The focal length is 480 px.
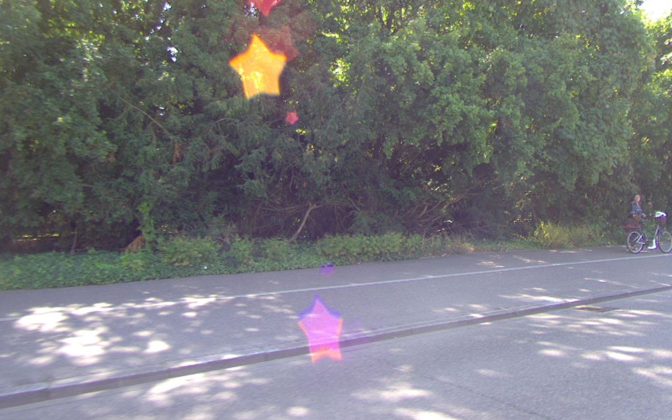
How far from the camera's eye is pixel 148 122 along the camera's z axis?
10528 millimetres

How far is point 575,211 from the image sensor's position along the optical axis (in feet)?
61.8

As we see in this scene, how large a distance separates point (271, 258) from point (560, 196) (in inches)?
462

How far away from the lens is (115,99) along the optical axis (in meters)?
9.25

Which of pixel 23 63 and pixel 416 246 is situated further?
pixel 416 246

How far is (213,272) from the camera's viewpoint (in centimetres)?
918

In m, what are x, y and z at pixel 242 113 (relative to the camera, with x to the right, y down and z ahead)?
(-2.24, -2.21, 11.33)

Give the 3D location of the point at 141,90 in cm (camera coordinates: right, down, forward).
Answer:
(-432, -254, 1037)

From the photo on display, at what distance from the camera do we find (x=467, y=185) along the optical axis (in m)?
15.3

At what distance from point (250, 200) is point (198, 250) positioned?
396 cm

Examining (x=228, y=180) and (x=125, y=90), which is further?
(x=228, y=180)

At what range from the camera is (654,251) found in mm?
14586

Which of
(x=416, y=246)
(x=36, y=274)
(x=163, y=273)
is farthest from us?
(x=416, y=246)

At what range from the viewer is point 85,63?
8.70 metres

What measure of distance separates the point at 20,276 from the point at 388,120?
10.5 meters

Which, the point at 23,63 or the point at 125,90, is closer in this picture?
the point at 23,63

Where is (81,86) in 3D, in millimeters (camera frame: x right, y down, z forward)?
(-4591, -2140, 8375)

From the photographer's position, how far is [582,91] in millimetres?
15848

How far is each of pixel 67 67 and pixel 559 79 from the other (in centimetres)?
1166

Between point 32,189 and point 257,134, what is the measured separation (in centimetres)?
454

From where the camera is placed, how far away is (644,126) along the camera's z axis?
19.3m

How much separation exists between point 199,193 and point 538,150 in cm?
1081

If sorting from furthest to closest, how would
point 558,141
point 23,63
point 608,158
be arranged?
point 608,158
point 558,141
point 23,63
